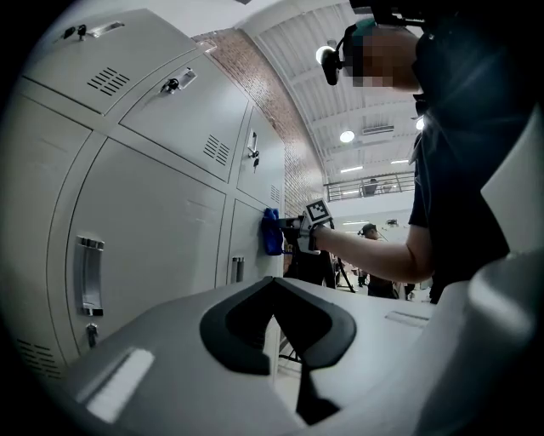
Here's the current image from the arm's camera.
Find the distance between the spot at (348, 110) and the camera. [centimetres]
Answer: 327.8 centimetres
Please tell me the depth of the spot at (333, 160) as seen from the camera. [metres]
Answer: 5.125 metres
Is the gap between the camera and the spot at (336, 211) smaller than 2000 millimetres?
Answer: no
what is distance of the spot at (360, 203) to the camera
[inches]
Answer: 189.1 inches
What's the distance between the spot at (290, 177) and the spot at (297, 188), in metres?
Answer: 0.307 metres
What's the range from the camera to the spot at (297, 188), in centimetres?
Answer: 232.5 centimetres
